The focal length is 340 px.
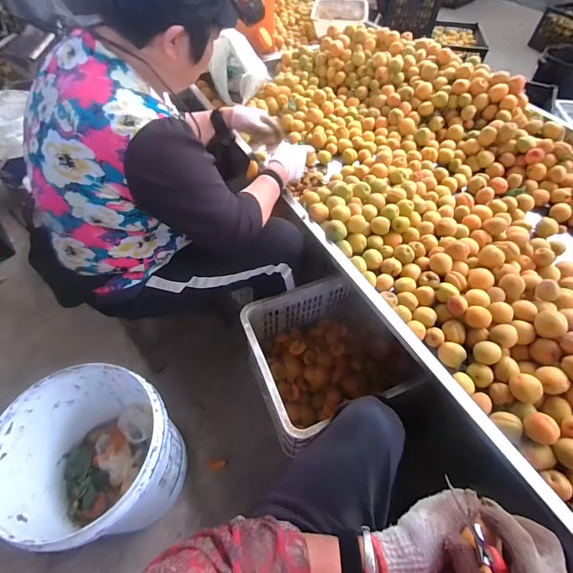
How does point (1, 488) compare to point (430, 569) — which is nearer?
point (430, 569)

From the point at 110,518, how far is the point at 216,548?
34.0cm

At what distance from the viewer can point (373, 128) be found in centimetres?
120.6

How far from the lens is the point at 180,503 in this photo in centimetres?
85.3

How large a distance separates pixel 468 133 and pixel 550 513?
1062mm

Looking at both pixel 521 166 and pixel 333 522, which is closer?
pixel 333 522

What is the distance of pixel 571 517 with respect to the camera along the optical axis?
490 mm

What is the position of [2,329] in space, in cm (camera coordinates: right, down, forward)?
(-93.9, 14.1, 111.1)

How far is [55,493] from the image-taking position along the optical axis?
0.750 metres

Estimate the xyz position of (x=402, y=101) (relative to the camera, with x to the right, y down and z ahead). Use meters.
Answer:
(0.408, -0.648, 1.178)

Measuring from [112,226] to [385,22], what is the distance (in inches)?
100.10

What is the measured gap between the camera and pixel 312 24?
5.652 feet

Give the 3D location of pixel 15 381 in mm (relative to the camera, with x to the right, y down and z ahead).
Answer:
(-828, 290, 1027)

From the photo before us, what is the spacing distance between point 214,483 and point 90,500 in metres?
0.287

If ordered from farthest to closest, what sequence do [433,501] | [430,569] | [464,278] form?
[464,278]
[433,501]
[430,569]

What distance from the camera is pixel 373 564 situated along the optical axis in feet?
1.124

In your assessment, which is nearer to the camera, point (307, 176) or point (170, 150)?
point (170, 150)

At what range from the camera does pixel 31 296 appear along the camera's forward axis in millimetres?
1174

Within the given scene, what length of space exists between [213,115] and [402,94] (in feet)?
2.253

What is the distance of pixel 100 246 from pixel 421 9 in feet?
8.442

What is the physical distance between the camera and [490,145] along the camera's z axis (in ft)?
3.608

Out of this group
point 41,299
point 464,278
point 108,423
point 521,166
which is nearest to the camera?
point 464,278

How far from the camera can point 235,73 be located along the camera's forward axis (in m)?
1.235
